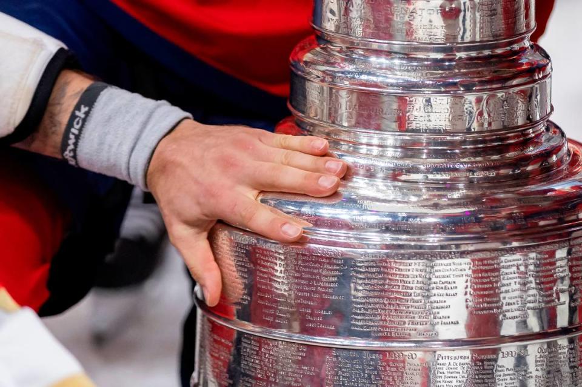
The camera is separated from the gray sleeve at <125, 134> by 119.0 cm.
